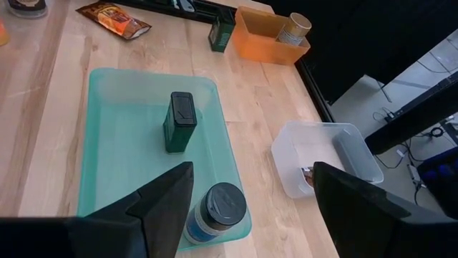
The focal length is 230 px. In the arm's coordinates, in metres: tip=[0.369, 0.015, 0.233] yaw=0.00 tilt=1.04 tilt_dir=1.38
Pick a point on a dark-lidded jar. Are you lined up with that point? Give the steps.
Dark-lidded jar: pixel (218, 211)
Going straight down, the gripper lands at: (180, 254)
Gap right in the picture ≈ 0.019 m
Gap up in the picture ≈ 0.021 m
Picture right, in the arm's axes = (cos(yaw), sin(yaw)) = (cos(0.00), sin(0.00)) = (1.000, 0.000)
Picture up, in the arm's axes = (-sin(yaw), cos(yaw)) = (0.000, 1.000)
Move = gap right × picture right + gap up × picture up = 0.019 × (1.000, 0.000) + 0.021 × (0.000, 1.000) = (0.019, 0.021) m
New position = tip + move = (0.369, 0.015) + (0.019, 0.021) = (0.388, 0.036) m
Length of the move = √(0.019² + 0.021²) = 0.028 m
Lined up (within 0.02 m)? 0.028 ≥ 0.02, so no
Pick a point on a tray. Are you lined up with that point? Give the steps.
Tray: pixel (126, 158)
Going straight down, the gripper lands at: (180, 254)
Gap right in the picture ≈ -0.096 m
Gap up in the picture ≈ 0.118 m
Picture right, in the arm's axes = (cos(yaw), sin(yaw)) = (cos(0.00), sin(0.00)) = (1.000, 0.000)
Picture up, in the arm's axes = (-sin(yaw), cos(yaw)) = (0.000, 1.000)
Move = gap right × picture right + gap up × picture up = -0.096 × (1.000, 0.000) + 0.118 × (0.000, 1.000) = (-0.096, 0.118) m
New position = tip + move = (0.369, 0.015) + (-0.096, 0.118) = (0.273, 0.133) m
Length of the move = √((-0.096)² + 0.118²) = 0.152 m
Lined up (within 0.02 m)? 0.152 ≥ 0.02, so no
